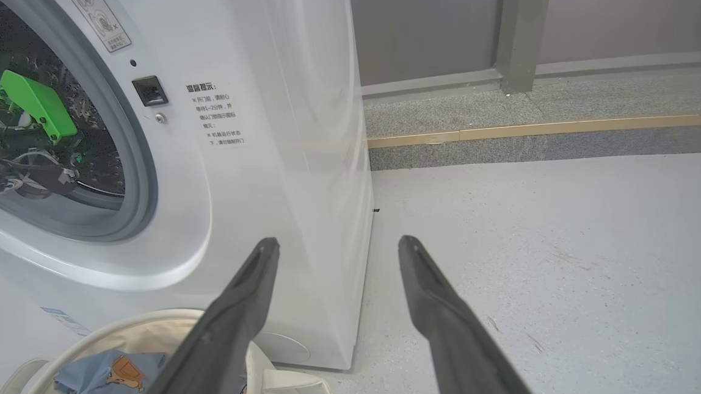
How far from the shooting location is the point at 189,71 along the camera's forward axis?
20.3 cm

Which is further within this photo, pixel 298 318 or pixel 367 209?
pixel 367 209

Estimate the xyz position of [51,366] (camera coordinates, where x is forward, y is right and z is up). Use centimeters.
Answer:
(34.9, -38.4, -21.8)

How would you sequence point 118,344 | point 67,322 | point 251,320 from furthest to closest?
point 67,322 > point 118,344 > point 251,320

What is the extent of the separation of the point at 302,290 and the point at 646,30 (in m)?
1.201

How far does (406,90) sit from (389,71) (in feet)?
0.315

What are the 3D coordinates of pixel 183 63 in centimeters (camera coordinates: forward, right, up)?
(20.0, -11.4, 9.2)

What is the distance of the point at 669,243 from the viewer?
0.616 metres

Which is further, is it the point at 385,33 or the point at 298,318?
the point at 385,33

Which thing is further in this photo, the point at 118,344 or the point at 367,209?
the point at 367,209

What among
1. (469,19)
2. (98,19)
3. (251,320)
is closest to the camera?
(251,320)

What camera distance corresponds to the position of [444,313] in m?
0.075

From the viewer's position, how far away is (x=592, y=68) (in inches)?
37.79

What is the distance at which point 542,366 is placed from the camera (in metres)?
0.471

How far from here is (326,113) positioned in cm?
37.7

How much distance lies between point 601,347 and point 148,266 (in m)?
0.706

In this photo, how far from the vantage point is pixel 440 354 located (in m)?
0.073

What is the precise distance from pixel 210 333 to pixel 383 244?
0.677 metres

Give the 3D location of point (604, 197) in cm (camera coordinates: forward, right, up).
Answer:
(75.3, 62.7, -0.2)

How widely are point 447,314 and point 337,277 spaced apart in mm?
356

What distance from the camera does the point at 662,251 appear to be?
0.603 metres

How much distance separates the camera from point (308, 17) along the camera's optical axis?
0.306 m

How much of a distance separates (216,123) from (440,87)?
1018mm
